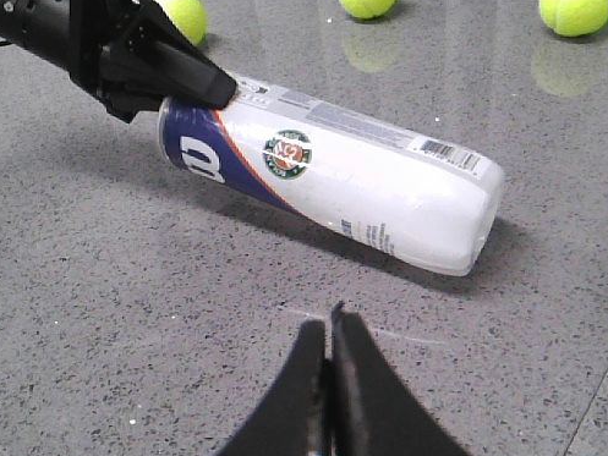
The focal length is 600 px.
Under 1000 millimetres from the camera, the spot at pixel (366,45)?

Yes

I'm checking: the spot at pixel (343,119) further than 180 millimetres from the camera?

Yes

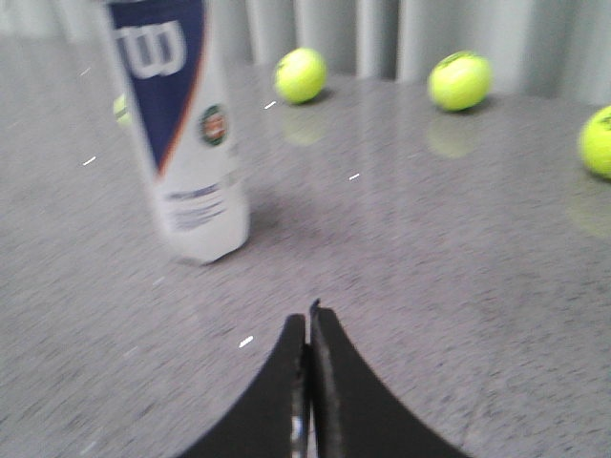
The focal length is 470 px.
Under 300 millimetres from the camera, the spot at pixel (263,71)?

No

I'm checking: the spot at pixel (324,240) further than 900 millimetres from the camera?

No

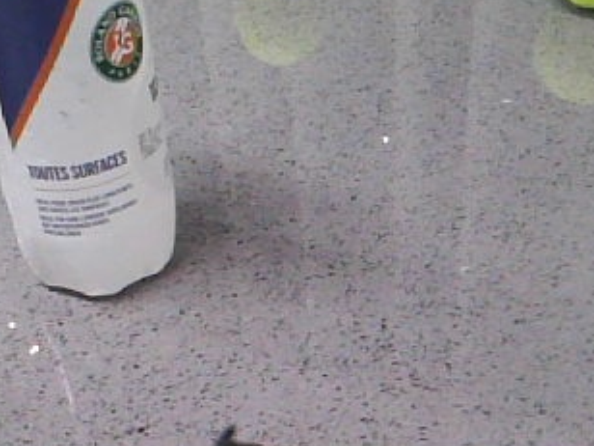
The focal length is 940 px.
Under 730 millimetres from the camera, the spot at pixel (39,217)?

Yes

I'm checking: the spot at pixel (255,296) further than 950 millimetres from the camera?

No

